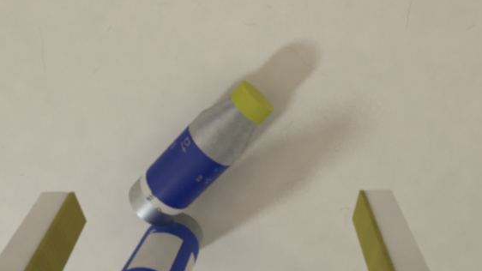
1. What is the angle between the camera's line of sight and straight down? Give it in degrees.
~21°.
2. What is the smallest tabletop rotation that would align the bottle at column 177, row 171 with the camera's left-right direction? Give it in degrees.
~47°.
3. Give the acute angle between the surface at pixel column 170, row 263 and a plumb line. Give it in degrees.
~0°.
